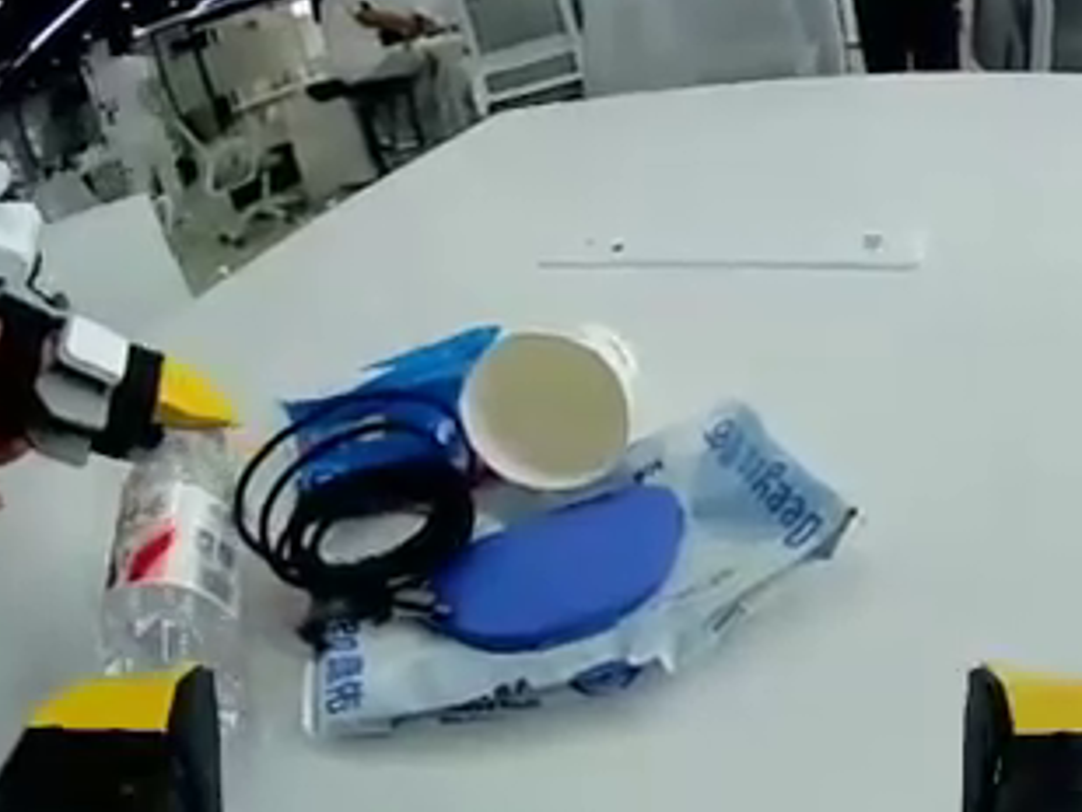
Check this for me: is the paper cup narrower than 4 cm?
No.
How should the blue-printed plastic pack seen at column 765, row 512 be displaced, using the camera's left/right, up/down and forward/back directions, so that it sits where the paper cup seen at column 548, row 407 is? Report lengths in centimeters.
left 9.1 / up 4.1 / forward 4.0
